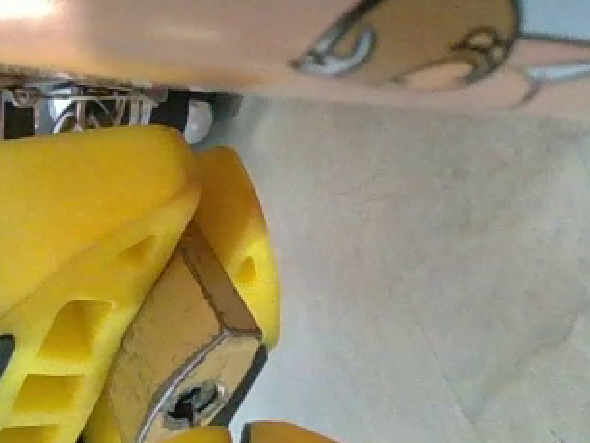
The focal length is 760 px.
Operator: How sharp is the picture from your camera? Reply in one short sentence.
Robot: The picture is somewhat soft and grainy, with the cartoon-printed item at the top blurry.
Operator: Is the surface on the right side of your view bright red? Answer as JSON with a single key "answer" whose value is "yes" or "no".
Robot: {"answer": "no"}
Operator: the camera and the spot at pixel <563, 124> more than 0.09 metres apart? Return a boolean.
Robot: true
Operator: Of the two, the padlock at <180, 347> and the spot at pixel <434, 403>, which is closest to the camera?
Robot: the padlock at <180, 347>
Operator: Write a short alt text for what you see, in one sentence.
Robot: Yellow gripper fingers around a worn brass-coloured lock, above a pale surface, with a cartoon-printed object along the top.
